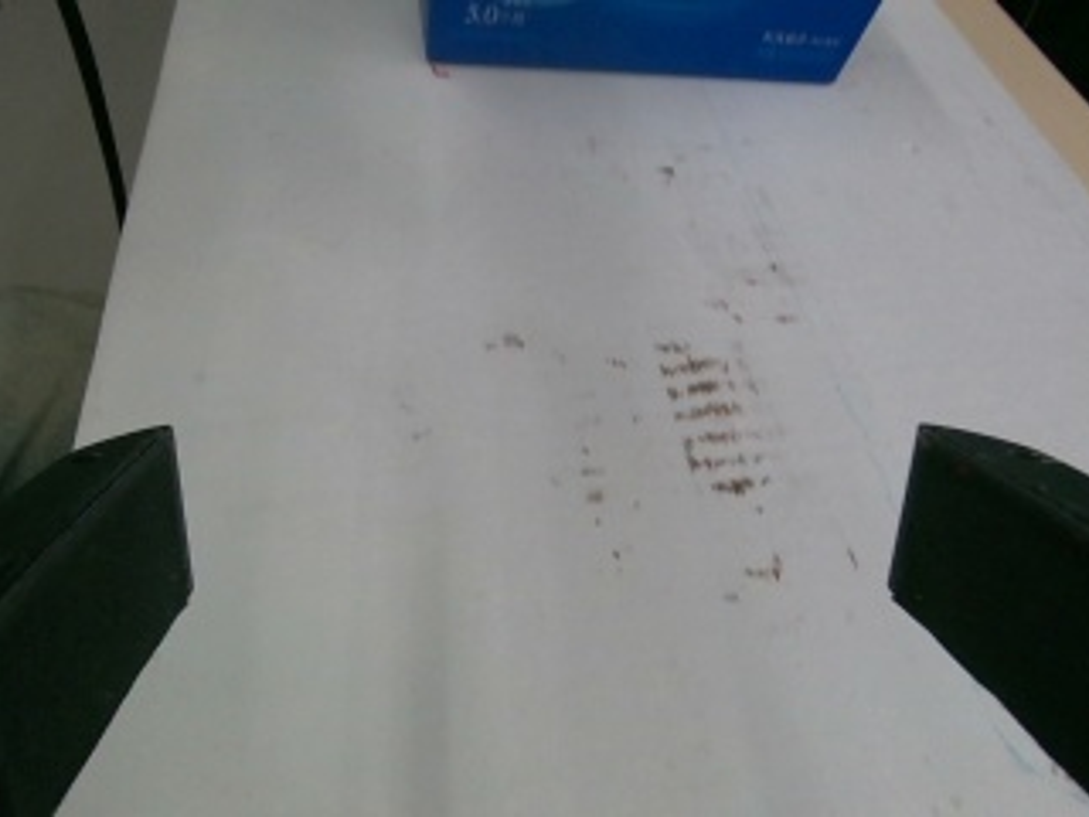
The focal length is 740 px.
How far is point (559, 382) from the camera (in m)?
0.295
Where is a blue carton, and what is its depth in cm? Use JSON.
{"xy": [706, 39], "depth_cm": 40.6}
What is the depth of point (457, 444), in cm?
27.5
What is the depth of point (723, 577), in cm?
25.7
